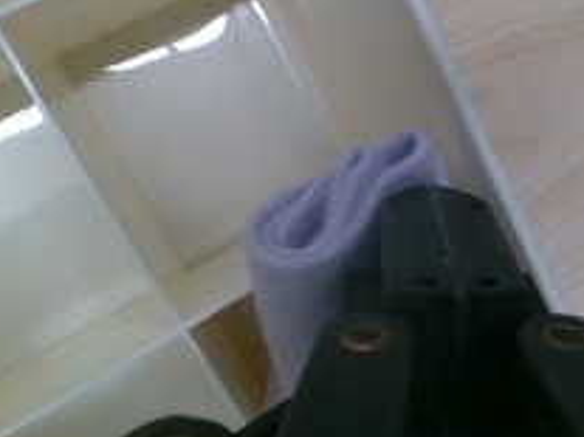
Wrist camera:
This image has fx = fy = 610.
(1) From where this photo was taken, how far away is the spot at pixel column 105, row 125?
1) 10 inches
2) 15 inches
3) 6 inches
Solution: 3
(2) Could you estimate how far the spot at pixel column 492, row 57 is from the camera?
1) 13 inches
2) 7 inches
Solution: 2
(3) What is the distance between the camera and the spot at pixel column 489, row 376?
Solution: 3 inches
(4) Given the spot at pixel column 80, row 235 and the spot at pixel column 574, row 311, return the one closer to the camera.
1) the spot at pixel column 80, row 235
2) the spot at pixel column 574, row 311
Solution: 1
(5) Can you measure the spot at pixel column 492, row 57 to the spot at pixel column 80, row 235?
1) 3 inches
2) 11 inches
3) 5 inches
4) 7 inches
Solution: 3
(6) Depth to the spot at pixel column 325, row 117, please.
1) 23 inches
2) 3 inches
3) 12 inches
4) 7 inches
Solution: 4
(7) Range to the spot at pixel column 238, row 314?
1) 7 inches
2) 3 inches
Solution: 1
(8) Using depth, how far is the spot at pixel column 574, row 311 from the spot at pixel column 489, row 376?
1) 5 inches
2) 21 inches
3) 2 inches
4) 10 inches
Solution: 1
